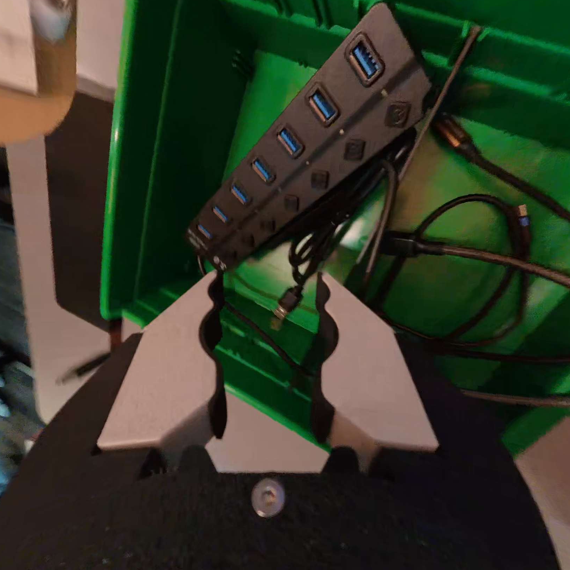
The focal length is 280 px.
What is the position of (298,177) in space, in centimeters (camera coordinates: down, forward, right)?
(-5.9, 16.3, 0.7)

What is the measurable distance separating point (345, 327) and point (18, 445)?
3.426m

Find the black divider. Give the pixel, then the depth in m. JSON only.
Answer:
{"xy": [419, 113], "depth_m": 0.130}

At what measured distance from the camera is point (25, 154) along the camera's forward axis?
0.312 metres

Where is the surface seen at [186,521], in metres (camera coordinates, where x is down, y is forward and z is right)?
(0.039, 0.043, -0.016)

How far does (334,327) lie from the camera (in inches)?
3.97

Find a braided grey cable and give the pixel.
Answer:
(531, 269)

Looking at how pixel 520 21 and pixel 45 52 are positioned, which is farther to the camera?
pixel 45 52

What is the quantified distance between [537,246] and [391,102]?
0.146 m

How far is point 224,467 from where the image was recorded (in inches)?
13.90

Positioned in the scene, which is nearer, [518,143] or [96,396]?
[96,396]

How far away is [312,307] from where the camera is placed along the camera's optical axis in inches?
10.01

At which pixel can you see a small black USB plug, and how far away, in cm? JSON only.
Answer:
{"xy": [286, 304], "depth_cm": 25.2}

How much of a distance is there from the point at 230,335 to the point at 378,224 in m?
0.136

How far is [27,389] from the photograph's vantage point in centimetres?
189.2

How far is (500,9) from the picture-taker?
11.2 cm

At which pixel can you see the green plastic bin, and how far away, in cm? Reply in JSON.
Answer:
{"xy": [149, 120], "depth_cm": 16.5}

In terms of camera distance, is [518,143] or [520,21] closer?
[520,21]

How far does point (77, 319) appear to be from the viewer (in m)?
0.363

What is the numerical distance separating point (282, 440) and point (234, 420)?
0.202 feet

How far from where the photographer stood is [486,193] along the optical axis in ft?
0.644
